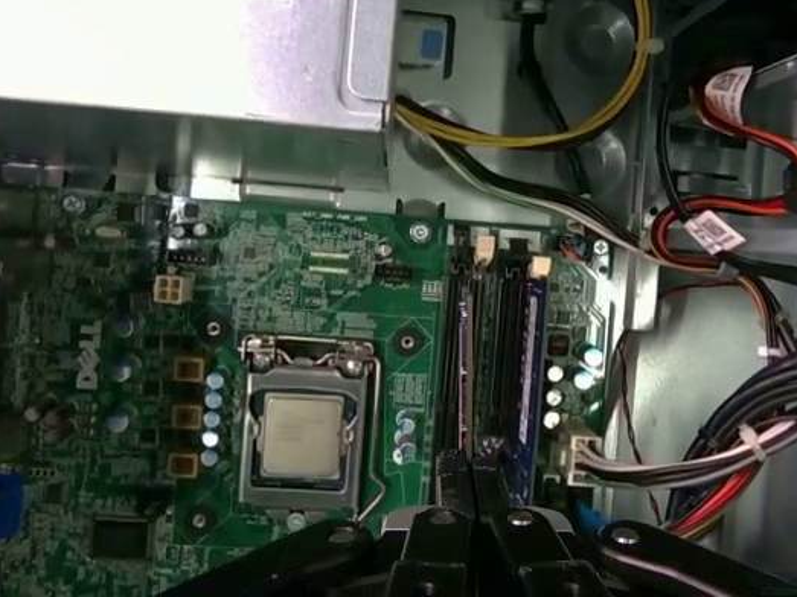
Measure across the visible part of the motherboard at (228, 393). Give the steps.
Physical span ≈ 23.2 cm
Edge pixels: (5, 393), (602, 393)
Span in the image = 602 - 5 = 597 px
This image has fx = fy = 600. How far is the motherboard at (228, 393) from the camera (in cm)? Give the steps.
Distance from the camera = focal length * physical span / span in the image = 600 * 23.2 / 597 = 23.3 cm
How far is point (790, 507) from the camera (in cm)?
27.2
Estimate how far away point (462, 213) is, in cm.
24.9
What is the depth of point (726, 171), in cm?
25.4
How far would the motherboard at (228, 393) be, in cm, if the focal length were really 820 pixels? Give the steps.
Distance from the camera = focal length * physical span / span in the image = 820 * 23.2 / 597 = 31.9 cm
